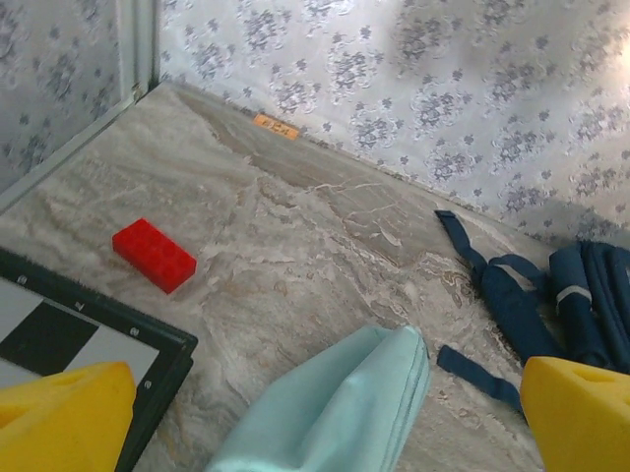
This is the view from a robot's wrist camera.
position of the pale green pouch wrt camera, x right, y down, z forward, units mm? [10, 113, 245]
